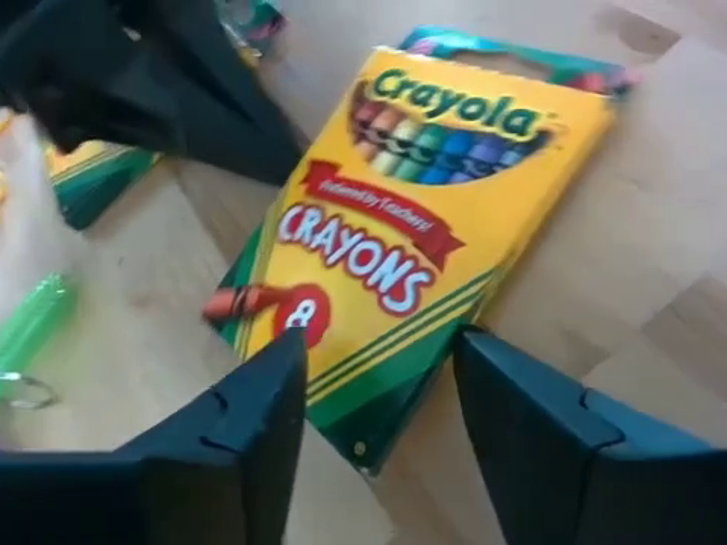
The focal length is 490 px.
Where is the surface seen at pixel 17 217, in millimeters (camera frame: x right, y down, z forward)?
(-158, -25, 217)

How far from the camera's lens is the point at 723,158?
11.4 cm

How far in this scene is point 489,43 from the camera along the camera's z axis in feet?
0.48

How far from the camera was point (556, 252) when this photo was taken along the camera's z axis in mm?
122

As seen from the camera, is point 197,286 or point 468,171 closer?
point 468,171

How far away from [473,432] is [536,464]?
24 mm

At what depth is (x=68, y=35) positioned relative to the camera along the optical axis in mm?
116

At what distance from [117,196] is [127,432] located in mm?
92

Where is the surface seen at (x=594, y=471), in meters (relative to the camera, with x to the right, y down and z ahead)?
(0.028, 0.024, 0.061)

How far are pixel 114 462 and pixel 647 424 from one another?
2.55 inches

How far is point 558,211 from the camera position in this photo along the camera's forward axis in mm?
125

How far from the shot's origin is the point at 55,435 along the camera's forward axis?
0.16 meters

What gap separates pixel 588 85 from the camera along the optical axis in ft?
0.42

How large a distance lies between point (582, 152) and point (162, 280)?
13.5 centimetres

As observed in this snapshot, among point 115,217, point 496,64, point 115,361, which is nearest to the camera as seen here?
point 496,64

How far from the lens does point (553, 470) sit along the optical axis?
0.229 feet

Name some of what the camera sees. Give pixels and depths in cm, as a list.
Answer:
- crayon box (415, 227): 12.1 cm
